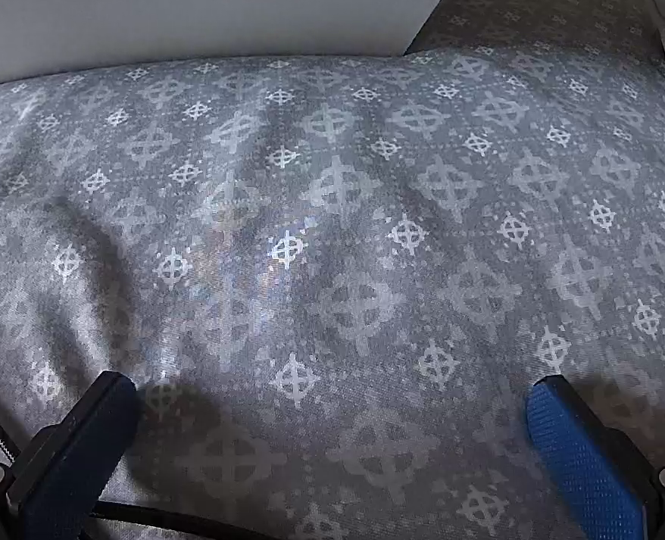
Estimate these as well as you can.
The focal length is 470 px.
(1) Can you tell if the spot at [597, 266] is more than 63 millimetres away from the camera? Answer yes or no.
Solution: yes
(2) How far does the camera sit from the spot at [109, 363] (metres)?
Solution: 0.110 metres
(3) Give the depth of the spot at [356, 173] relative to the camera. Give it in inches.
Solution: 6.0 inches
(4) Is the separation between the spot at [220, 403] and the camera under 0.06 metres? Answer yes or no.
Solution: no
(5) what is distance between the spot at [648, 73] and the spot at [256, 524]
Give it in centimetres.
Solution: 28.5 centimetres
